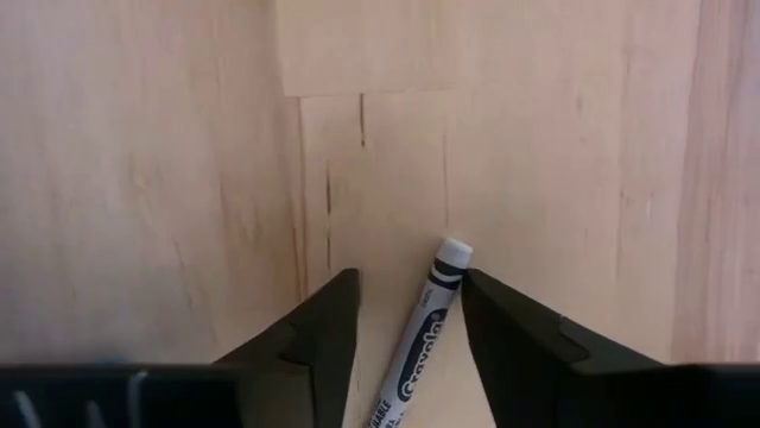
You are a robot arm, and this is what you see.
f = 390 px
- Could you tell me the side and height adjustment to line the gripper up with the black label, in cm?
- Right 0.2 cm, then down 1.1 cm.
